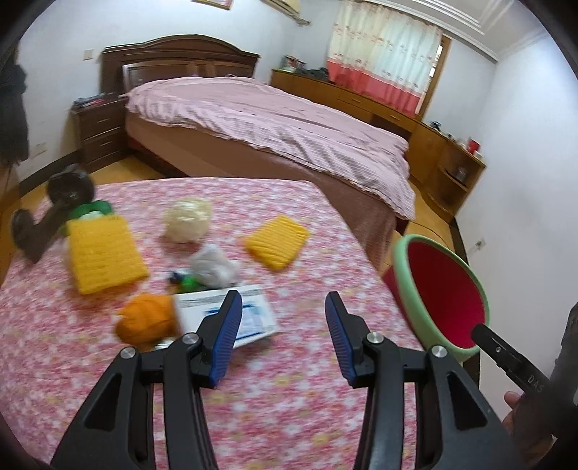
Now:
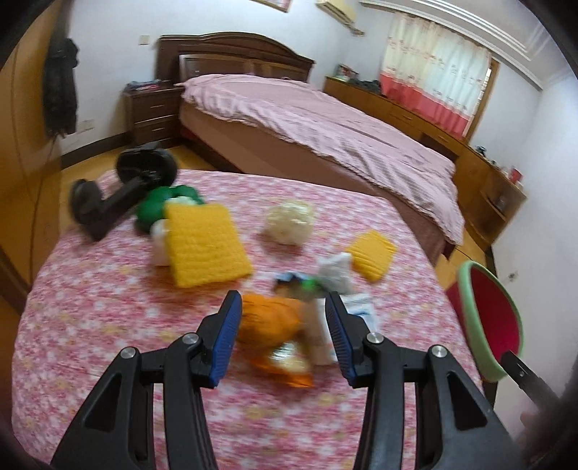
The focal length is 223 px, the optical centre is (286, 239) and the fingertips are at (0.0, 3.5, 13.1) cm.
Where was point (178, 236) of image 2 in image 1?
[77, 249]
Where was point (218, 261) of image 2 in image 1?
[113, 267]
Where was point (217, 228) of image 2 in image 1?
[113, 236]
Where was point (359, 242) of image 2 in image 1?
[263, 230]
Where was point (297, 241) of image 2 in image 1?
[192, 238]
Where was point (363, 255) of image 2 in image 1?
[264, 243]
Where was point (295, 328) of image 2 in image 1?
[162, 323]
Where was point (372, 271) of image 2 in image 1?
[273, 260]
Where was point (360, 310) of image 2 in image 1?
[246, 303]
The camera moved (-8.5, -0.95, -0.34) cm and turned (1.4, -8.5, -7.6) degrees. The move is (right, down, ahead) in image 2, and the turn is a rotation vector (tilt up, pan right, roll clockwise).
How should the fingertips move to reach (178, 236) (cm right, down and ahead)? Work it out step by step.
Match in image 1: (77, 249)
Lens distortion: too large to triangulate
Depth by eye: about 17.2 cm
Right of the camera: about -9.1 cm
Down from the camera: about -0.2 cm
From the fingertips = (right, down, depth) - fingertips = (-9.1, -0.2, 17.2) - (0.0, 3.5, 13.1) = (-9.1, -3.7, 4.1) cm
Between the fingers? no
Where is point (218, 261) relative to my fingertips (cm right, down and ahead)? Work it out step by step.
Match in image 1: (113, 267)
Lens distortion: too large to triangulate
Depth by eye: about 19.5 cm
Right of the camera: about -6.2 cm
Down from the camera: about 2.1 cm
From the fingertips = (right, down, depth) - fingertips = (-6.2, 2.1, 19.5) - (0.0, 3.5, 13.1) = (-6.2, -1.4, 6.4) cm
Between the fingers? no
